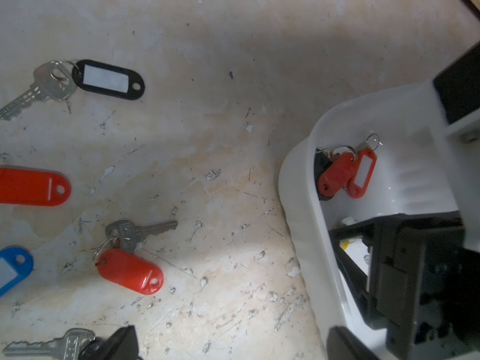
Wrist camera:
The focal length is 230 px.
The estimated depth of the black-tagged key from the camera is 17 centimetres.
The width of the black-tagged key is 2 centimetres.
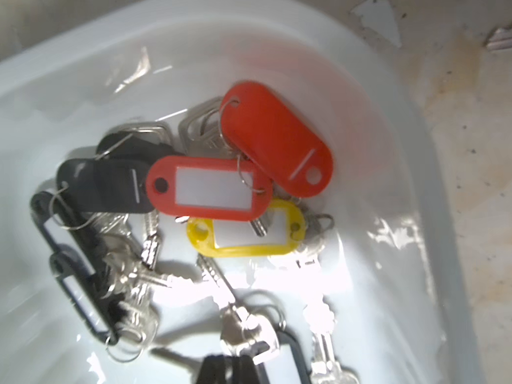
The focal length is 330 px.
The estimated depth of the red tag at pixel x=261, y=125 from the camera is 12 centimetres.
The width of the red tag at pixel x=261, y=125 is 2 centimetres.
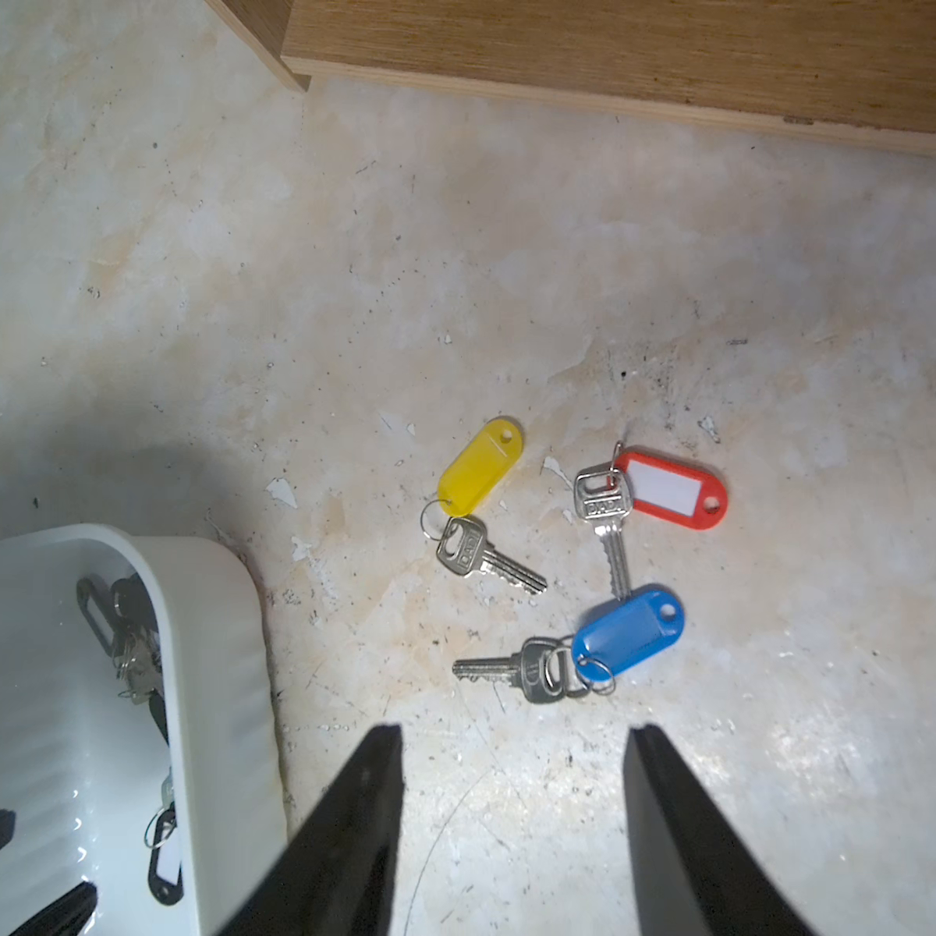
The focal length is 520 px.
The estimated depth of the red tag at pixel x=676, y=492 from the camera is 21 centimetres.
